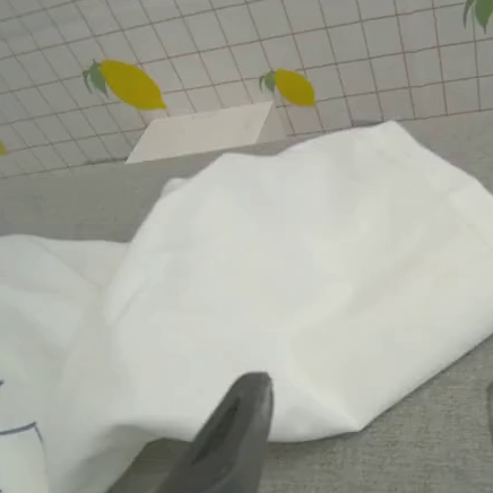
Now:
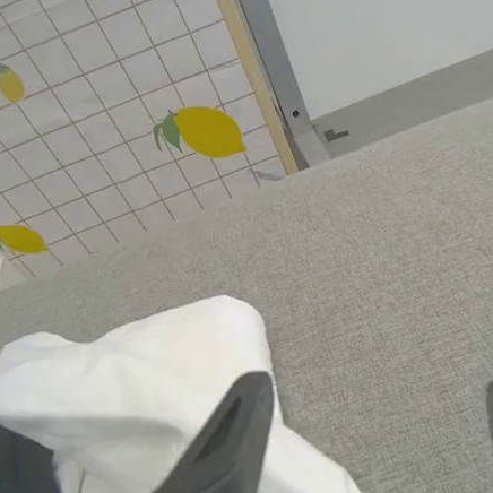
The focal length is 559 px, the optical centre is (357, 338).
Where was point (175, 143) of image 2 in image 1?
[483, 21]
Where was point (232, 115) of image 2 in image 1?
out of view
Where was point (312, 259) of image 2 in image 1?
out of view
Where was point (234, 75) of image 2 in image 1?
out of view
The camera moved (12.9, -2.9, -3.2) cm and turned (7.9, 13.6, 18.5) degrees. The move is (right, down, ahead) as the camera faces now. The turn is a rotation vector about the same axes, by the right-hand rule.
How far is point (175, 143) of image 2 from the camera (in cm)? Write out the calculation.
Same point in image 1: (483, 21)
Lens distortion: small
With the camera's turn undone = (483, 21) rotated by (-7.9, -13.6, -18.5) degrees = (259, 115)
Parallax in x = 259 - 175 = 84 px
Pixels from centre = 259 - 357 = -98 px
Depth = (focal length * move right - pixels from centre * move ahead) / parallax = (559 * 12.9 - (-98) * (-3.2)) / 84 = (7211.1 - 313.6) / 84 = 6897.5 / 84 = 82.1 cm
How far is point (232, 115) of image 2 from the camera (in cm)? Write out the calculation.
Same point in image 1: out of view, so can't triangulate
Estimated depth ~ 79.8 cm
